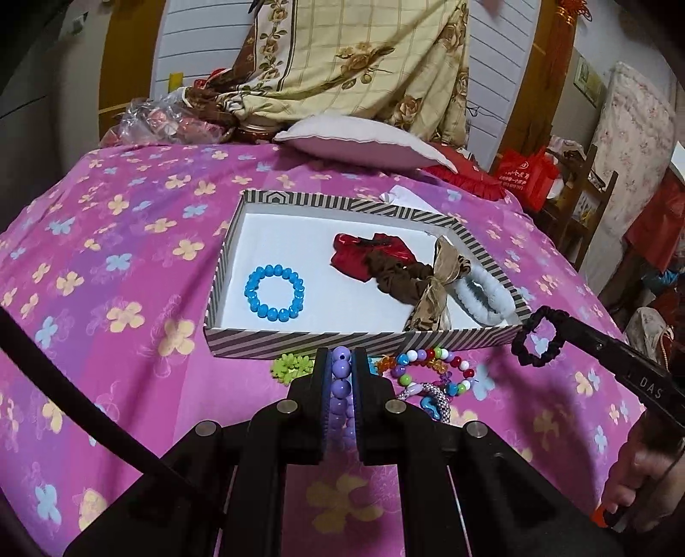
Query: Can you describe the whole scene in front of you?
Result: A shallow box with a striped rim sits on a purple flowered cloth, holding a blue beaded bracelet and several fabric hair ties. More beaded bracelets lie on the cloth in front of it, and a hand at the right holds a dark tool with a black hair tie on its end. Behind the box are a pillow, a patterned yellowish cloth and a red bag.
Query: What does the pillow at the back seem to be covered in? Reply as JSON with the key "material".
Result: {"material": "fabric"}
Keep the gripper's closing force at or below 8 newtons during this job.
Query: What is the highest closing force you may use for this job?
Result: The highest closing force I may use is 8 newtons.
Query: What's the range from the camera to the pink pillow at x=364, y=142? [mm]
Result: approx. 481 mm
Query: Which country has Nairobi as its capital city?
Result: Nairobi is the capital city of Kenya.
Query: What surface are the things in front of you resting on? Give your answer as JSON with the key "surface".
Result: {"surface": "purple cloth with a flower pattern"}
